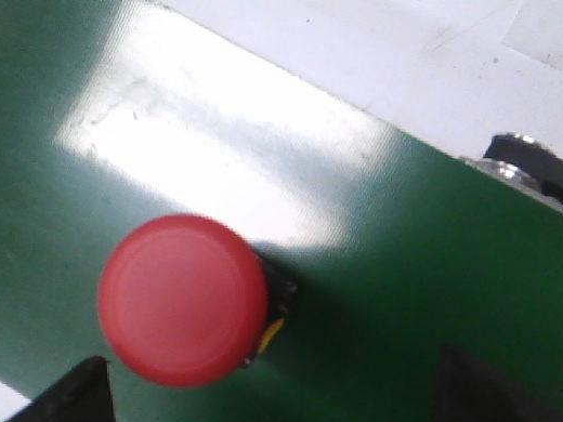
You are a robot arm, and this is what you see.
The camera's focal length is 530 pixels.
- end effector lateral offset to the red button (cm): 2.1 left
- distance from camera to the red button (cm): 11.0
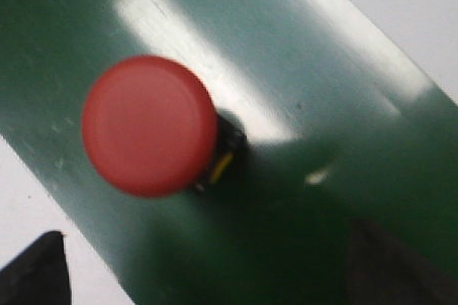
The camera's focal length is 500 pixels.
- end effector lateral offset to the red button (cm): 1.5 left
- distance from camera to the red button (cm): 10.9
